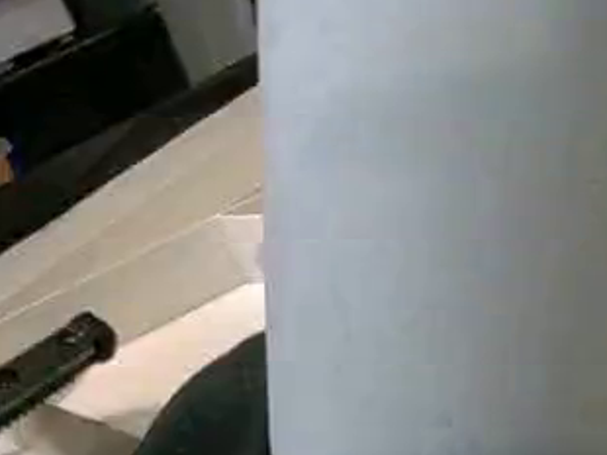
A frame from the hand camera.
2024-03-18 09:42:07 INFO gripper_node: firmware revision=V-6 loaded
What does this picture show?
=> A large, plain pale grey surface fills the right side, with a black object at the lower left, a dark rounded shape at the bottom, and light and dark surfaces behind them.
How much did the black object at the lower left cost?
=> Can't tell from the photo
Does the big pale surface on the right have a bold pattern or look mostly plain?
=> Mostly plain
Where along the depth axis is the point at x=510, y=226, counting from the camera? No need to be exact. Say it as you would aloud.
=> five centimetres
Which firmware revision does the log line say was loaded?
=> The log line says firmware revision V-6 was loaded.
